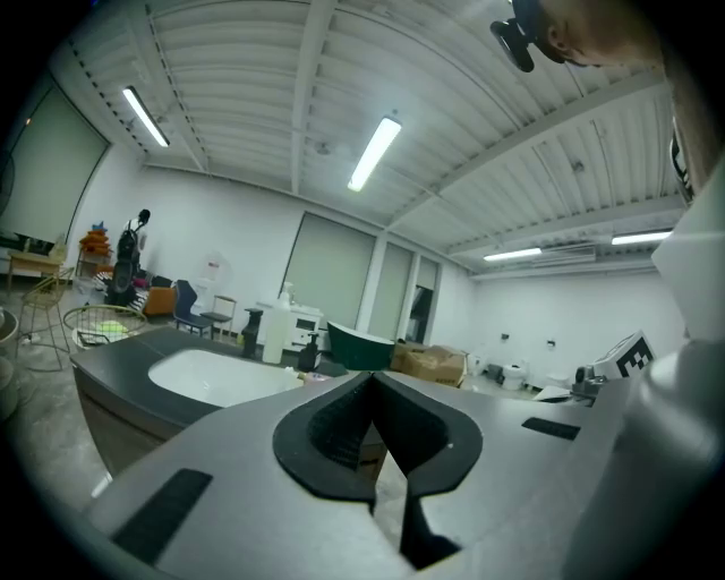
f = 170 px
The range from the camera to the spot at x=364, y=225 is 139.7 inches.
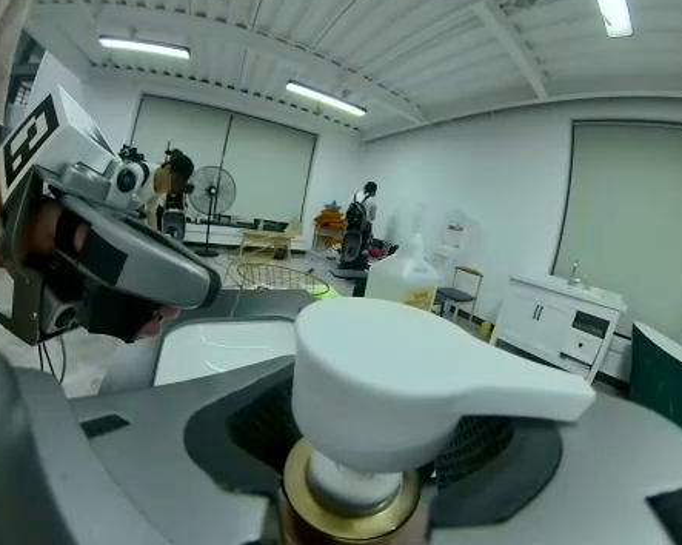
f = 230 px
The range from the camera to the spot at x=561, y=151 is 64.3 inches.
